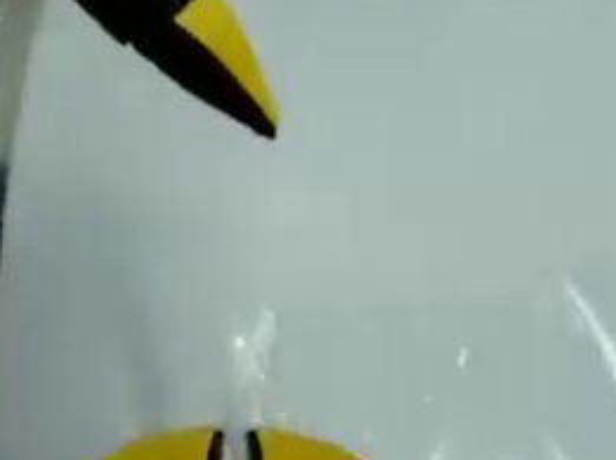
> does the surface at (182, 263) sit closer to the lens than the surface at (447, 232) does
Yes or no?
Yes
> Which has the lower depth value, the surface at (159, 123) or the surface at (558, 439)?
Looks like the surface at (558, 439).
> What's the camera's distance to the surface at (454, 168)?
Close to 315 mm.
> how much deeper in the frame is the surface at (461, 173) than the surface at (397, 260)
The surface at (461, 173) is farther by 60 mm.
